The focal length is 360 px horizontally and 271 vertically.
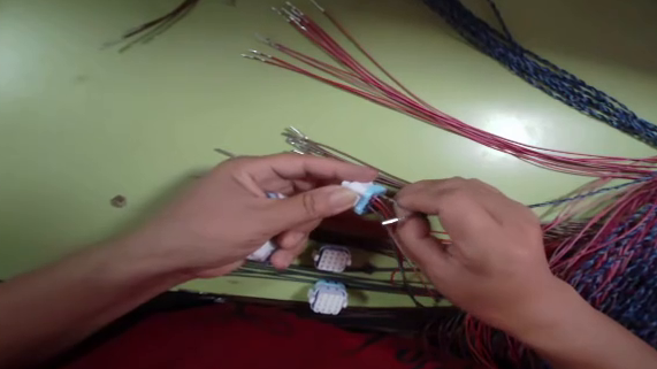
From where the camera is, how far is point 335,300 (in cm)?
25.5

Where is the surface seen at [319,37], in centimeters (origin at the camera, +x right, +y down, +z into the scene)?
(-0.6, -14.6, 26.5)

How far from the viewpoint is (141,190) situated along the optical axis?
0.881 feet

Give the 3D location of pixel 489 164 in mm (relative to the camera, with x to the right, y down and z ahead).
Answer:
(209, -35, 443)

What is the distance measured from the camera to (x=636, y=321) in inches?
10.22

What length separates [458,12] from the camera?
10.34 inches

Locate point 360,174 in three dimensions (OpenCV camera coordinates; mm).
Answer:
(20, -8, 209)

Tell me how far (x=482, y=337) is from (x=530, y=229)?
0.151 m

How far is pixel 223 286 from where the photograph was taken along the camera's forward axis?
10.75 inches

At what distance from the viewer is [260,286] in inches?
10.78

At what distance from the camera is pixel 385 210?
0.210m

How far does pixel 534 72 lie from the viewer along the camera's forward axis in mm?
270

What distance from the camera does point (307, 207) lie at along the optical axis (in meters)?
0.198

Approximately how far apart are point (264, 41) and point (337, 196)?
0.168 metres
